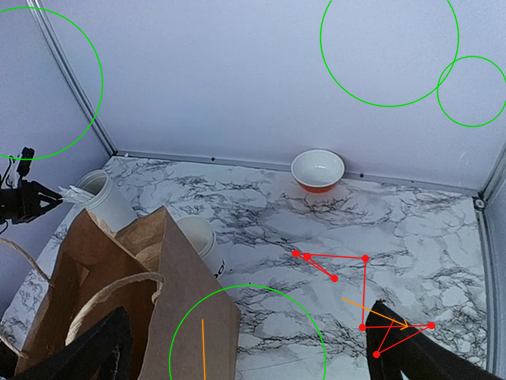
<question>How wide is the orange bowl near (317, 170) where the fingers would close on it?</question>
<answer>Something like 120 millimeters.</answer>
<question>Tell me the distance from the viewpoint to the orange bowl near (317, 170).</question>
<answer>Approximately 618 millimeters.</answer>
